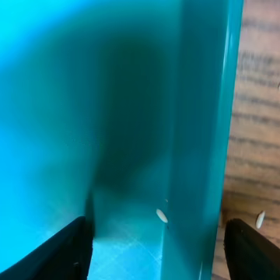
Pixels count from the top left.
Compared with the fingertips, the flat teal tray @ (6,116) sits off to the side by 0.06 metres left.
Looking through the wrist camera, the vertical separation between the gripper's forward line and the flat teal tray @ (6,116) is 0.04 metres up.
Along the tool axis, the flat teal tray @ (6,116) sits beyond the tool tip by 0.02 metres.
